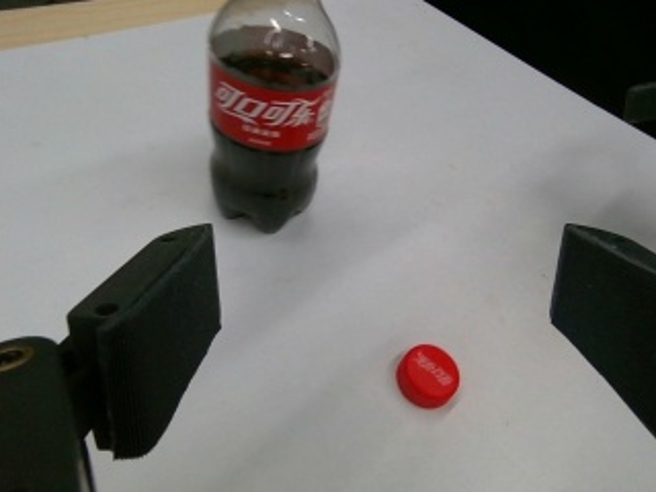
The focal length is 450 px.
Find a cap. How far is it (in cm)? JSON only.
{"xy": [427, 376], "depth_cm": 21.7}
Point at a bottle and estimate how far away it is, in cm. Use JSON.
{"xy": [271, 113], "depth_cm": 20.0}
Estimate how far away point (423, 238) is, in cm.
29.4
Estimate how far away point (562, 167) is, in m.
0.390
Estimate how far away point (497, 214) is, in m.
0.328
